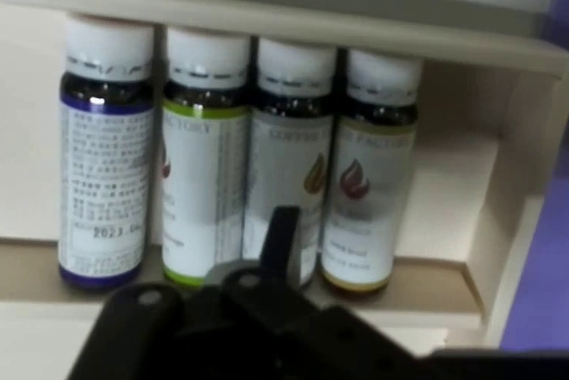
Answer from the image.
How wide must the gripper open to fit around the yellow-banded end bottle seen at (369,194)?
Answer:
2.5 cm.
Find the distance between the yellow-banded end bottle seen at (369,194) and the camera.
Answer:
17.4 cm.
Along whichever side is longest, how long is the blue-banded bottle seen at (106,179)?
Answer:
8.0 cm.
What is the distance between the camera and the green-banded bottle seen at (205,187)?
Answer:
16.5 cm.
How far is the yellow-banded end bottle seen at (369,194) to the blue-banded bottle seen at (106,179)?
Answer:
7.6 cm.
